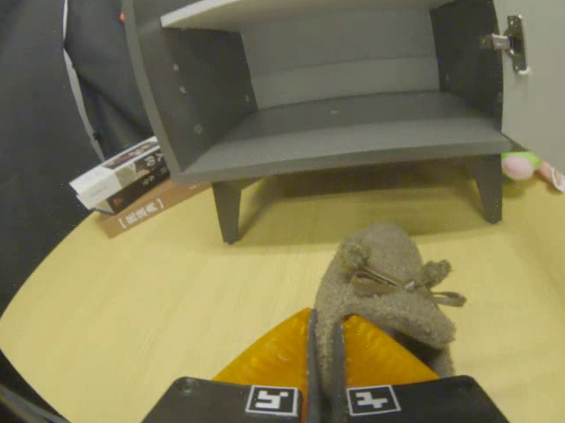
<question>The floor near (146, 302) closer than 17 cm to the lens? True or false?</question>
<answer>False.</answer>
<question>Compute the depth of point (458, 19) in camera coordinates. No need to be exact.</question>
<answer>24 cm, roughly.</answer>
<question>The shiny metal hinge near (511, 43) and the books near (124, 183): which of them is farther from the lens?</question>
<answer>The books is further away.</answer>
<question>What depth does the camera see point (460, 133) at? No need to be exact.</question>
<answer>Estimated at 25 cm.</answer>
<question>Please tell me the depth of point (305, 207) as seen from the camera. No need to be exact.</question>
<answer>Approximately 41 cm.</answer>
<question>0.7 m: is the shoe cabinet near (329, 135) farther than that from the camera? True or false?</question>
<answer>False.</answer>
